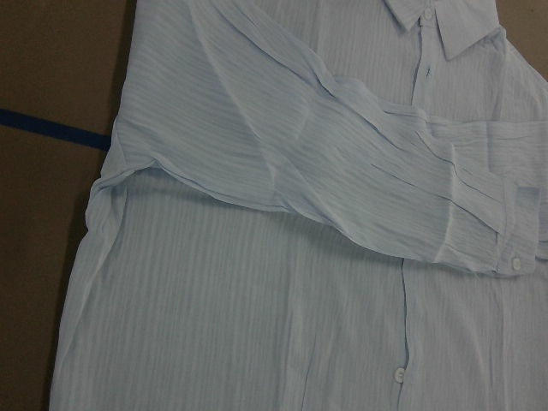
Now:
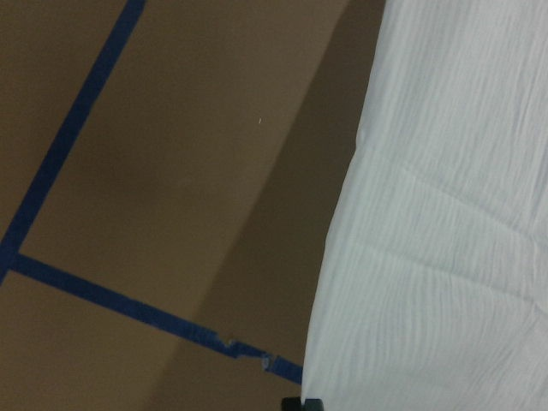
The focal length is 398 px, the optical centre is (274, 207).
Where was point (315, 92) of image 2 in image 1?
out of view
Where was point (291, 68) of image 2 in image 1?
out of view
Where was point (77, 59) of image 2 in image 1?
out of view
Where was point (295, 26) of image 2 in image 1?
out of view
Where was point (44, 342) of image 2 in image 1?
out of view
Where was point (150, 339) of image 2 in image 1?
out of view
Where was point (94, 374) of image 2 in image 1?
out of view
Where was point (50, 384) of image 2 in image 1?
out of view
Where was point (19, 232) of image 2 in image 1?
out of view
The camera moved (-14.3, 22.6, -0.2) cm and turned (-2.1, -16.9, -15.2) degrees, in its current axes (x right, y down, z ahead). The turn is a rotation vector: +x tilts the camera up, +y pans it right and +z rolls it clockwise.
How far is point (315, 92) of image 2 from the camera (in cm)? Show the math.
In image 1: out of view, so can't triangulate
Estimated depth ≈ 26.2 cm
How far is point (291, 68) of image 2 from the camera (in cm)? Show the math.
In image 1: out of view, so can't triangulate
Estimated depth ≈ 26.0 cm
